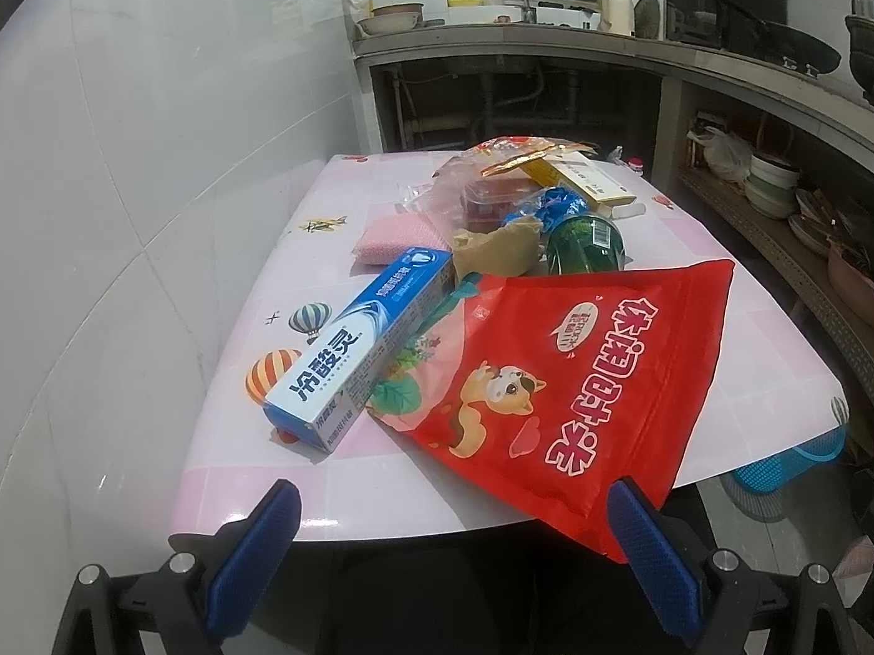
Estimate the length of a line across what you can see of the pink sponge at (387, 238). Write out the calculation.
True span ≈ 8.2 cm
Opposite edges: (354, 247), (434, 228)
Apparent span = √((434 - 354)² + (247 - 228)²) = 82 px
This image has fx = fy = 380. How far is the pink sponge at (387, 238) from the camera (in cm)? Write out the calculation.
Distance = focal length × true span / apparent span = 380 × 8.2 / 82 = 38.0 cm
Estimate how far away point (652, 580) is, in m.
0.07
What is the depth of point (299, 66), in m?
0.51
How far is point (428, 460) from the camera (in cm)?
23.4
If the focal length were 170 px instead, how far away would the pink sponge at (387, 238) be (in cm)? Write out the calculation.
Distance = focal length × true span / apparent span = 170 × 8.2 / 82 = 17.0 cm
